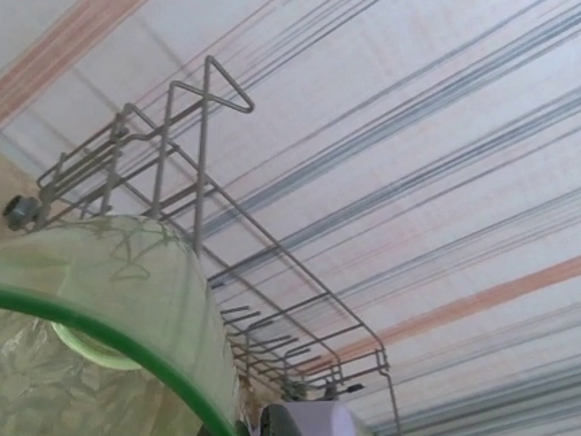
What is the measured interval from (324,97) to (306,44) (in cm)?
5.9

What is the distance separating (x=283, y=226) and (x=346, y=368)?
35.5 cm

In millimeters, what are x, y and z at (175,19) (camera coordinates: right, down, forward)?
(-105, -180, 477)

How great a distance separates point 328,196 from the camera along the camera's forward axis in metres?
0.632

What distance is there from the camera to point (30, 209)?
1.473 feet

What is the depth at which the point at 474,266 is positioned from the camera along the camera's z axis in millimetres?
735

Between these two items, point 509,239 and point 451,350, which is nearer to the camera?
point 509,239

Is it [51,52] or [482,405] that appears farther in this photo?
[482,405]

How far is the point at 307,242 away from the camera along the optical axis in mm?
681

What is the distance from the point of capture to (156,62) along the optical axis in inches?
19.75

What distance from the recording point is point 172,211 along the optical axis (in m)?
0.622

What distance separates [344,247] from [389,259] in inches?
2.67

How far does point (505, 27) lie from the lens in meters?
0.512

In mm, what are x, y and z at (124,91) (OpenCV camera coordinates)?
(-167, -126, 518)

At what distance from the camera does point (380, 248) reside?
70.0cm

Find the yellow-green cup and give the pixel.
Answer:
(18,388)

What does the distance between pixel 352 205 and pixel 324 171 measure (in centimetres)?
6.6

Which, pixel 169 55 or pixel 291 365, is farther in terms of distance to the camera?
pixel 291 365
